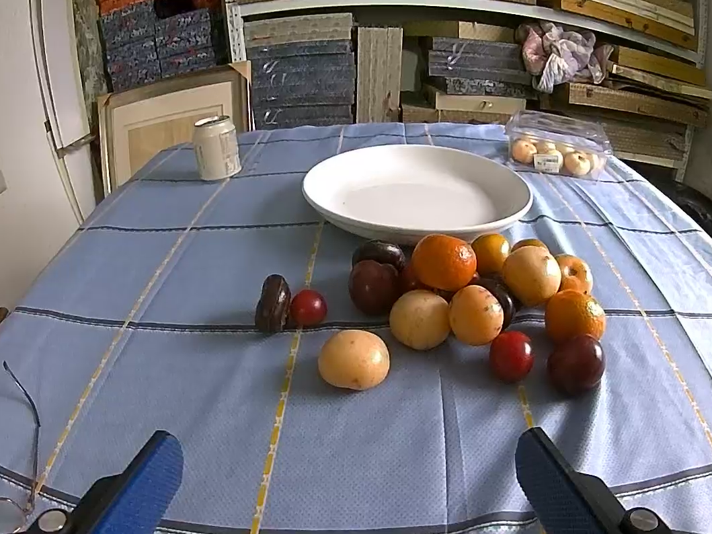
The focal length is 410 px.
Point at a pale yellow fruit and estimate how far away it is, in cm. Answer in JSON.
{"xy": [417, 315], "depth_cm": 27.7}
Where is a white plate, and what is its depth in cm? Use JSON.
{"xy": [403, 193], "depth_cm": 47.6}
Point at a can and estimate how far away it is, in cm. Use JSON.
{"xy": [216, 132], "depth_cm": 51.3}
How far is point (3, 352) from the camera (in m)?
0.288
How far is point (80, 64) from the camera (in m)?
1.137
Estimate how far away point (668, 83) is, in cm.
102.3
